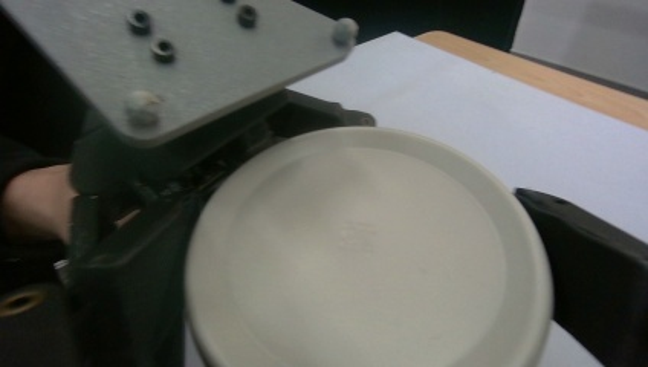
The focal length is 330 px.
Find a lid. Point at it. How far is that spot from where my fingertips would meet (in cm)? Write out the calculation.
Where the fingertips would meet: at (349, 202), depth: about 11.2 cm
Lid: at (367, 260), depth: about 7.1 cm
Ahead = object depth - fingertip depth = 7.1 - 11.2 = -4.1 cm
Right of the fingertips: about 0.1 cm
Down from the fingertips: about 1.0 cm
Straight-line distance = sqrt(ahead^2 + right^2 + down^2) = sqrt((-4.1)^2 + 0.1^2 + 1.0^2) = 4.2 cm
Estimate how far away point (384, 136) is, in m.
0.09
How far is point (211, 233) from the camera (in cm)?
7.4
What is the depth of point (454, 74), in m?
0.45
